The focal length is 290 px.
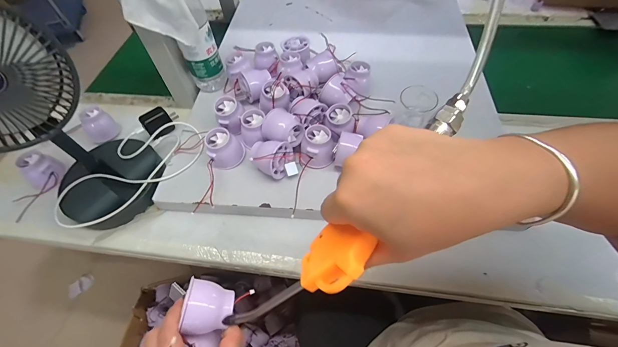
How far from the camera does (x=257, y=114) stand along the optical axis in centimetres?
48.5

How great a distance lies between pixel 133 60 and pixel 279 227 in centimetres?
60.0

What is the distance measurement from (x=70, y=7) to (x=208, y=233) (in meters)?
2.283

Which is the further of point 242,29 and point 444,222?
point 242,29

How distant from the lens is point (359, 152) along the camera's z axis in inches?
7.43

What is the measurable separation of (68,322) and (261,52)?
47.63 inches

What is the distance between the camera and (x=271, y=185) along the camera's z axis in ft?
1.508

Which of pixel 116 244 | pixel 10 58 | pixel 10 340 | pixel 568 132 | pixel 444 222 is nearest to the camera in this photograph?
pixel 444 222

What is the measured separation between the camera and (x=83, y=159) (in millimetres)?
490

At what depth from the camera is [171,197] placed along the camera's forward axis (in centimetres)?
45.2

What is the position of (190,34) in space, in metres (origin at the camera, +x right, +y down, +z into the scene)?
(-0.191, -0.223, 0.466)

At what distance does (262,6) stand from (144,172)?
51.7 cm

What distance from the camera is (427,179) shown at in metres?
0.166

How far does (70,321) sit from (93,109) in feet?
3.146

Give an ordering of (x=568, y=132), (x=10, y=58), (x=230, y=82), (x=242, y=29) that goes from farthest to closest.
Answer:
(x=242, y=29)
(x=230, y=82)
(x=10, y=58)
(x=568, y=132)

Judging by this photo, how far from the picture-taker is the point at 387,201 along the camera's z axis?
0.169 m

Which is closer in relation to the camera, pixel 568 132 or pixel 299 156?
pixel 568 132

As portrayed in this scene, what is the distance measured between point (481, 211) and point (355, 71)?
40.4cm

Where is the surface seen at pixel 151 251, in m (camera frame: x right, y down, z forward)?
(-0.242, 0.121, 0.446)

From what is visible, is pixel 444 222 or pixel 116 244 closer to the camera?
pixel 444 222

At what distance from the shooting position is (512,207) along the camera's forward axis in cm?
16.1

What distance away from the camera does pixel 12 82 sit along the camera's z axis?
33.0 cm

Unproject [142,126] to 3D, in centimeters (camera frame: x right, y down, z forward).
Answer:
(-30.2, -8.6, 52.6)
